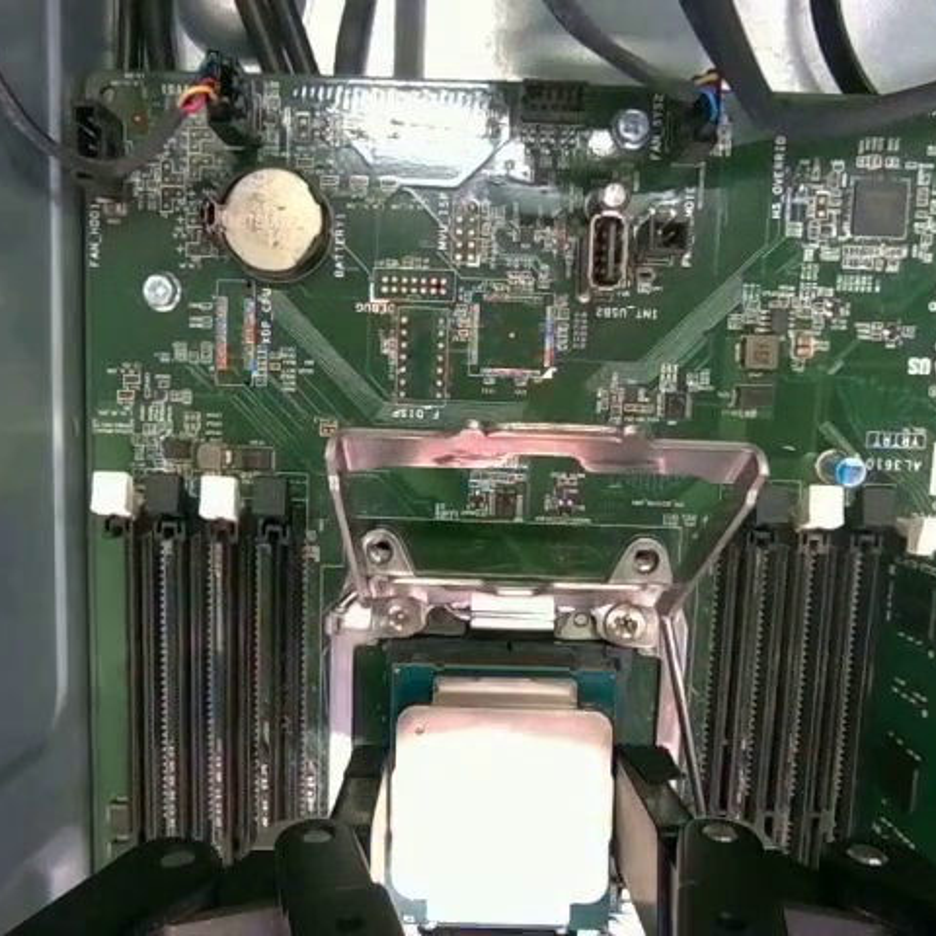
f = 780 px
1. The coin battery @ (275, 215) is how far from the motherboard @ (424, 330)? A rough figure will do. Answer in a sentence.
The direct distance between the motherboard and the coin battery works out to 4cm.
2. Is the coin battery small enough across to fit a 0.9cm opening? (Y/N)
N.
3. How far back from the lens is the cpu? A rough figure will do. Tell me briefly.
In camera coordinates, the cpu has a depth of 15cm.
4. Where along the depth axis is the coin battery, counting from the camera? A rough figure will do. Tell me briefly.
From the lens, the coin battery is about 15cm away.
